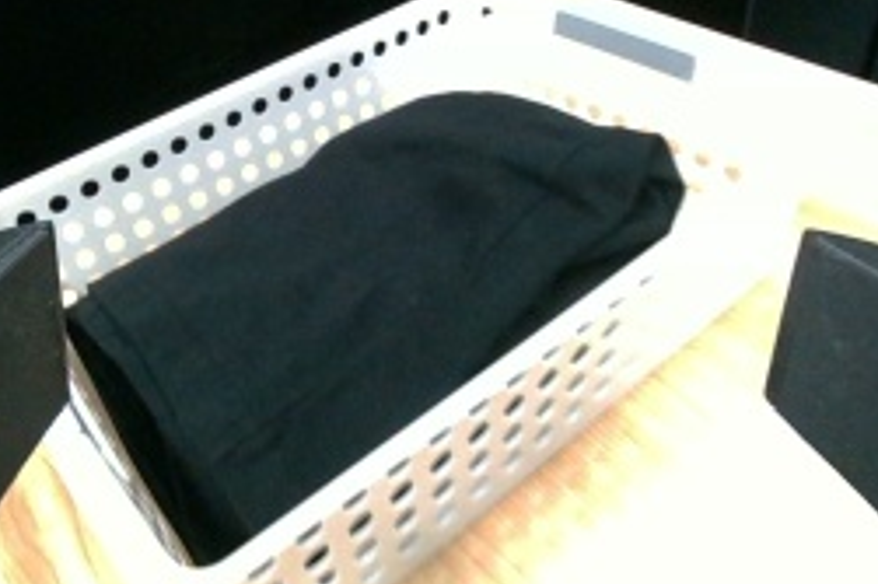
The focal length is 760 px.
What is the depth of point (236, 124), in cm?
37.6
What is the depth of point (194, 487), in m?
0.239
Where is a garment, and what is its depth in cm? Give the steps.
Pixel: (285, 333)
Edges: (126, 442), (586, 123)
Apparent span = √((586 − 126)² + (442 − 123)²) = 560 px
Physical span ≈ 20.8 cm
Depth = focal length × physical span ÷ apparent span = 760 × 20.8 ÷ 560 = 28.2 cm
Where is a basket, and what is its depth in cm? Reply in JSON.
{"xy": [480, 36], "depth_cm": 42.5}
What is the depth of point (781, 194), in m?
0.276
